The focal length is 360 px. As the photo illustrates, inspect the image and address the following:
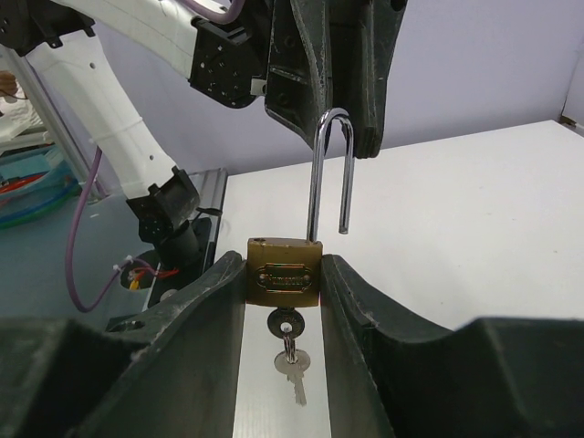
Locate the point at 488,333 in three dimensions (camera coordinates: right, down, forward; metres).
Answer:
(0.018, 0.011, 0.033)

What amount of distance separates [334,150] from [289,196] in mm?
181

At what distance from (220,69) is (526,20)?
656 millimetres

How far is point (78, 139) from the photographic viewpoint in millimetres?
718

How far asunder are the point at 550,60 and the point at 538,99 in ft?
0.258

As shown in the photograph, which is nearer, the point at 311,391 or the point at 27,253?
the point at 311,391

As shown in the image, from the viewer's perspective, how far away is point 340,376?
9.3 cm

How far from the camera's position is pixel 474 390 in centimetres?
3.5

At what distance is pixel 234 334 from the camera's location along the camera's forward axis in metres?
0.112

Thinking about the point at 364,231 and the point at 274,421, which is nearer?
the point at 274,421

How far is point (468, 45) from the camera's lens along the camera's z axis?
0.678 metres

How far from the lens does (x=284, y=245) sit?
0.138m

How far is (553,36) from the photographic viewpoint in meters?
0.674

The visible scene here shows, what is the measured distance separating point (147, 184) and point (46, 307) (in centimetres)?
27.5

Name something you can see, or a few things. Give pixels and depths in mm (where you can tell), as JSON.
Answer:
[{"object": "shackle", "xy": [315, 182]}, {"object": "brass padlock", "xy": [284, 268], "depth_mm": 139}, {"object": "spare key", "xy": [292, 370]}, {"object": "counter", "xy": [474, 210], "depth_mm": 555}]

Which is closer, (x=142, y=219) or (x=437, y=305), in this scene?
(x=437, y=305)

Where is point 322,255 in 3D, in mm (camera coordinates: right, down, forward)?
(13, 15, 139)

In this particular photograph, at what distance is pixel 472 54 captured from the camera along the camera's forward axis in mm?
687
